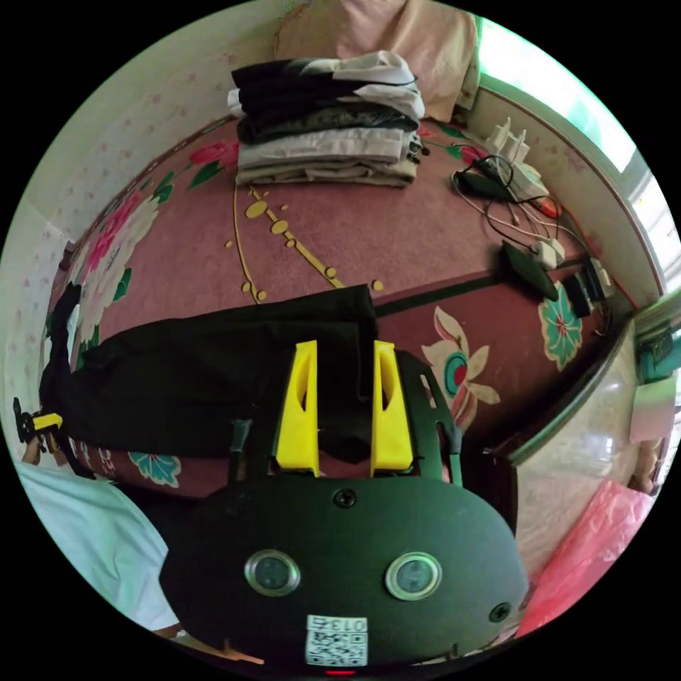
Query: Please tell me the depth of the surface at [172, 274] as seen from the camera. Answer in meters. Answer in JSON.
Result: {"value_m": 0.402}
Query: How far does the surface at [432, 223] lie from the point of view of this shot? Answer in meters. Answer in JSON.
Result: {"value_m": 0.379}
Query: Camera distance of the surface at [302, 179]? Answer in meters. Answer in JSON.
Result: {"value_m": 0.425}
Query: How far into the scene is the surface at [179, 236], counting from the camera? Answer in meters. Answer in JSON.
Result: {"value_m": 0.439}
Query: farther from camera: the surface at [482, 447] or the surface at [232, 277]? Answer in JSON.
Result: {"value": "surface at [232, 277]"}
